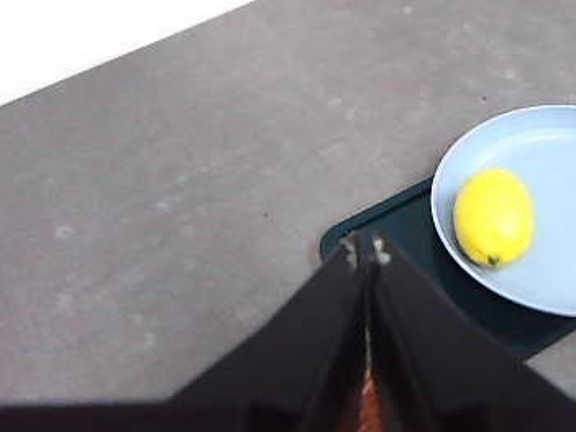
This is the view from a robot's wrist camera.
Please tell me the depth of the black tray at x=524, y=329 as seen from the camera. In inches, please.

20.0 in

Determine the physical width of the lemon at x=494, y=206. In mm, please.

56 mm

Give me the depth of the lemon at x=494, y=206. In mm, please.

524 mm

